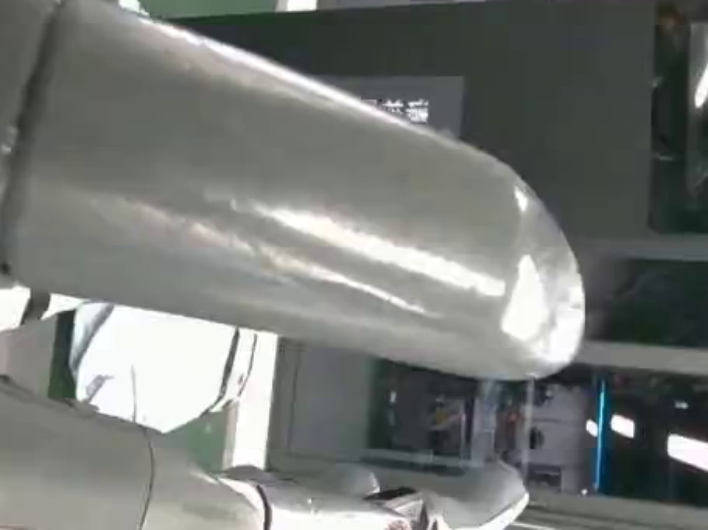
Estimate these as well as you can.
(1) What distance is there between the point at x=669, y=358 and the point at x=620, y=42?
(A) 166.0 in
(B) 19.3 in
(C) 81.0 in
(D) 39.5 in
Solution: C
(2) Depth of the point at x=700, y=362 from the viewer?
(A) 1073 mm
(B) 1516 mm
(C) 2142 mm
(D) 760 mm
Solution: C
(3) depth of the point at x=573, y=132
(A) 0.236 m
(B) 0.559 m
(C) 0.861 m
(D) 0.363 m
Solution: D
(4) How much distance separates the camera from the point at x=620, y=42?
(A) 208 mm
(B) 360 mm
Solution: B
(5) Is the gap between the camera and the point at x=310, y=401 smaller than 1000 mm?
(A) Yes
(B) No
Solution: B
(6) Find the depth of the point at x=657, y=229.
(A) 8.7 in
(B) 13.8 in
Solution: B
